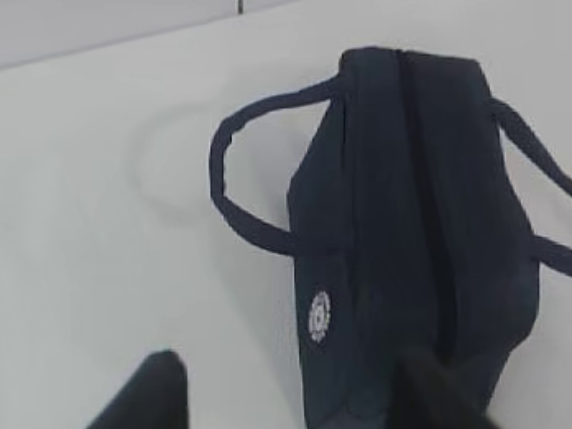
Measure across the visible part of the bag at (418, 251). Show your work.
Actual size ≈ 23.5 cm
Endpoints: (324, 79), (494, 389)
Apparent size = √((494 − 324)² + (389 − 79)²) = 354 px
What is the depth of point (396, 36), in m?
0.810
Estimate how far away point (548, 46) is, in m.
0.806
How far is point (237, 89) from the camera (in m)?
0.765
